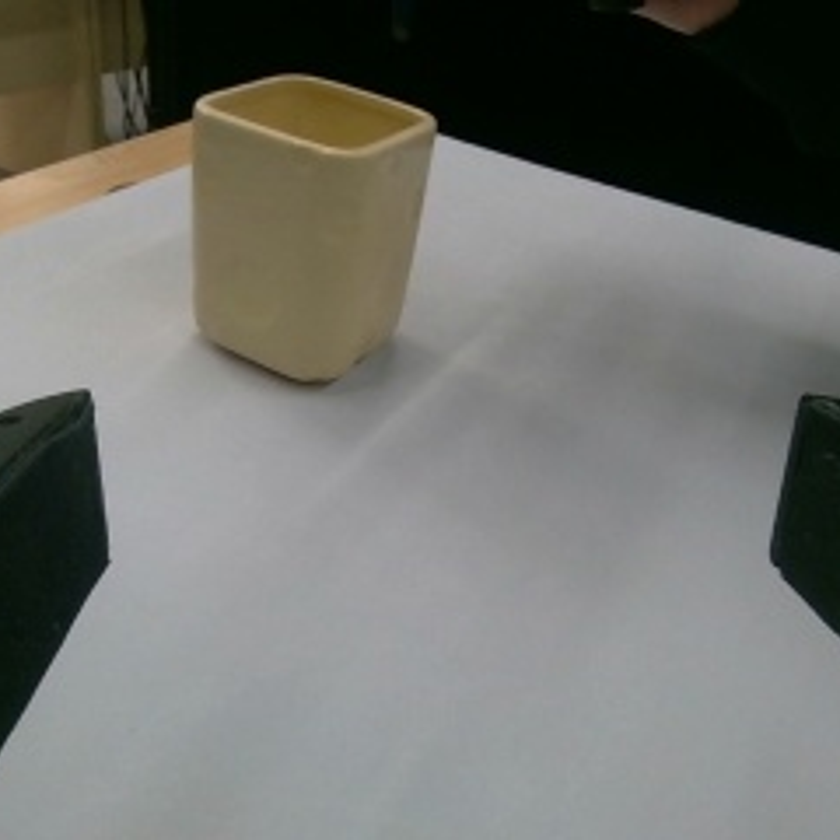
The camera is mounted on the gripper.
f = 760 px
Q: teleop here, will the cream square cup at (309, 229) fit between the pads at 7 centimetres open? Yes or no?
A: No.
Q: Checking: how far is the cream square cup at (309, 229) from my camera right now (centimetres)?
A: About 29.7 centimetres.
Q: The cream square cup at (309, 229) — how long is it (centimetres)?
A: About 13.8 centimetres.
